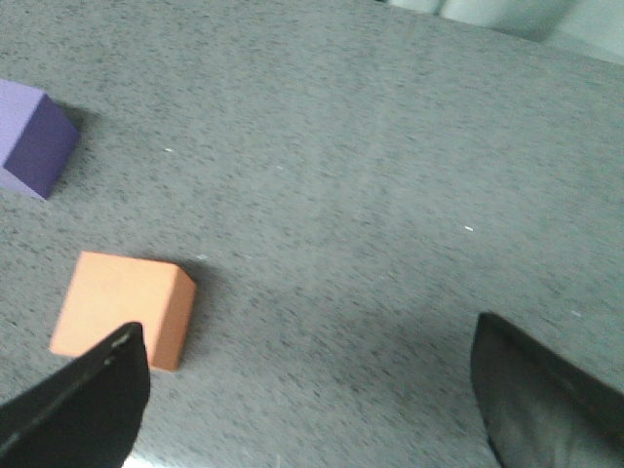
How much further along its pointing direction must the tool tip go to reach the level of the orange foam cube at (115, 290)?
16 centimetres
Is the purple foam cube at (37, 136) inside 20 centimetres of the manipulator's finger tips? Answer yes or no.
No
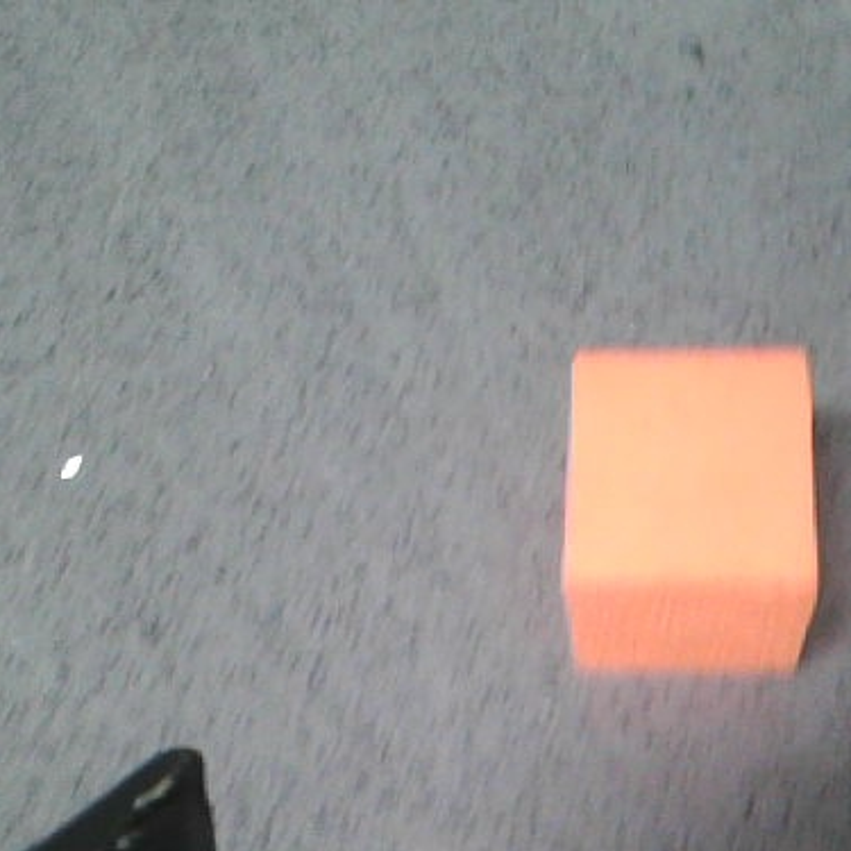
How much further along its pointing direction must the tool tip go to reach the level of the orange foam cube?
15 centimetres
